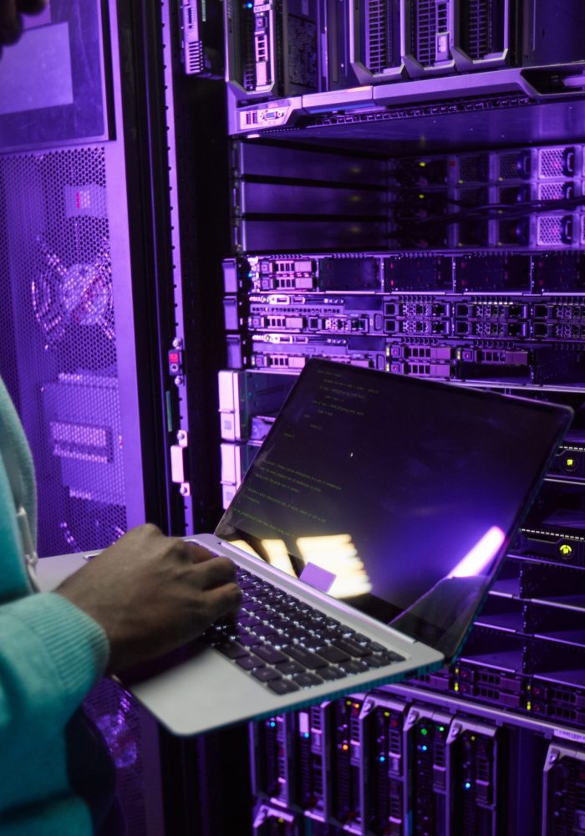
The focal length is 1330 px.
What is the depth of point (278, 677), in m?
1.146
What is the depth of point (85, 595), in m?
1.099
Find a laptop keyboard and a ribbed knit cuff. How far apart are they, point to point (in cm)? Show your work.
Laptop keyboard: at (291, 640), depth: about 122.4 cm
Ribbed knit cuff: at (66, 639), depth: about 103.5 cm
Gap across the image: about 17.8 cm
Depth gap = 122.4 - 103.5 = 18.9 cm
Distance = sqrt(gap across the image^2 + depth gap^2) = sqrt(17.8^2 + 18.9^2) = 26.0 cm
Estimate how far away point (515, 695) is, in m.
1.766
